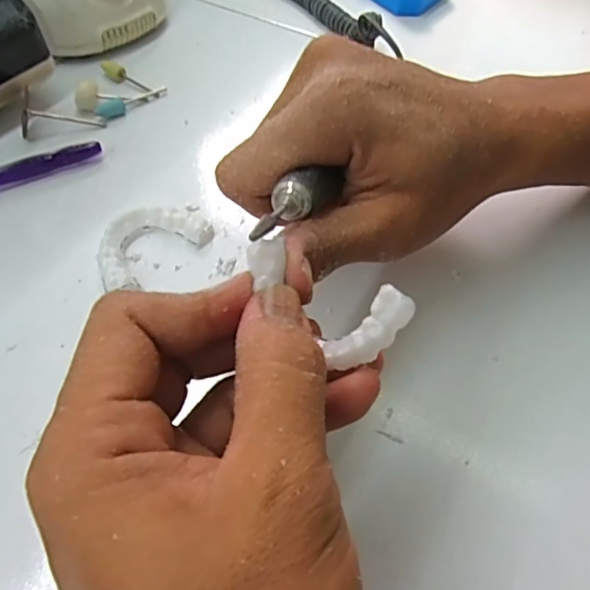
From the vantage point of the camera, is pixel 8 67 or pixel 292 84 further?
pixel 8 67

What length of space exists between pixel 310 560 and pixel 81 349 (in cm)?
8.0

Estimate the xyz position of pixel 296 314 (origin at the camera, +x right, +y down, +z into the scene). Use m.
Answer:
(0.001, 0.006, 0.163)

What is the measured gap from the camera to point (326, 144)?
192 mm

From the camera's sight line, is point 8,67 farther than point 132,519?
Yes

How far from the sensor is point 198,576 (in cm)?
11.1

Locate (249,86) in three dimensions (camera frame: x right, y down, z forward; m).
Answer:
(-0.031, -0.141, 0.360)

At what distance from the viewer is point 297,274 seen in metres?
0.171

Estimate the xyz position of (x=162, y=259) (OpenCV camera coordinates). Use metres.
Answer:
(-0.067, -0.018, 0.269)

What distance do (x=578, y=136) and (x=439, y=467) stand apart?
151 millimetres

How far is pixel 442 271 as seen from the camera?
267 millimetres

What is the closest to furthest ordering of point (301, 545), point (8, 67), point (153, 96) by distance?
point (301, 545) < point (8, 67) < point (153, 96)

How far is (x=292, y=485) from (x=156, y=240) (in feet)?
0.605

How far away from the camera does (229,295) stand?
6.46 inches

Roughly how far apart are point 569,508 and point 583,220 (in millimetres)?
165

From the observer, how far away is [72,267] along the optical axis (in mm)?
266

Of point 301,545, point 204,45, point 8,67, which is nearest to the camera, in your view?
point 301,545

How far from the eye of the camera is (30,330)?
243 millimetres

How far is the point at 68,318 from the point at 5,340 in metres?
0.028

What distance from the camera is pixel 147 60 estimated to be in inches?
14.61

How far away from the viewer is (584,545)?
193 mm

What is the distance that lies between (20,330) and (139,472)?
5.73 inches
